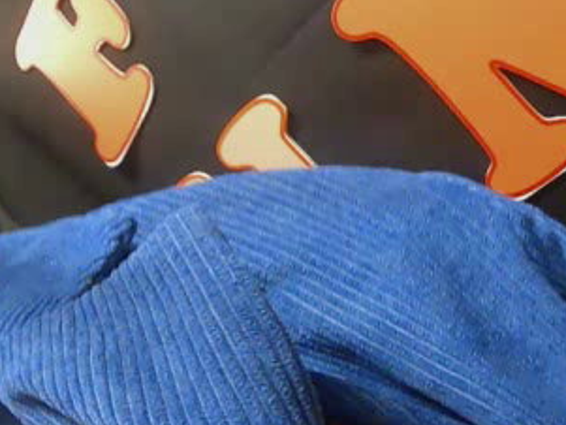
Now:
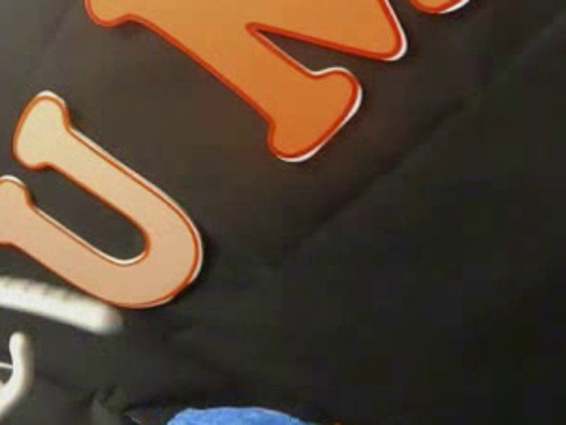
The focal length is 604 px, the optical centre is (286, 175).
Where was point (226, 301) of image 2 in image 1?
hidden
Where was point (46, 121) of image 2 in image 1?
[260, 124]
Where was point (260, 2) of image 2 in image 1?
[506, 41]
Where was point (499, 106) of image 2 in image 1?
out of view
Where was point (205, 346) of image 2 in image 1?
hidden
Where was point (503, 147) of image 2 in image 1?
out of view
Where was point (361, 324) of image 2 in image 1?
hidden
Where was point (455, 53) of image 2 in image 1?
out of view
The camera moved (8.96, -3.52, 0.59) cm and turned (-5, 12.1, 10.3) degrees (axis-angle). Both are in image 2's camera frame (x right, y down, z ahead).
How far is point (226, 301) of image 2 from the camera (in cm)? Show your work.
In image 1: hidden, so can't triangulate
Depth by eye ≈ 78.3 cm
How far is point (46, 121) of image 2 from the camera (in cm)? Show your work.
In image 1: (260, 124)
Lens distortion: too large to triangulate
Depth by eye ≈ 67.8 cm
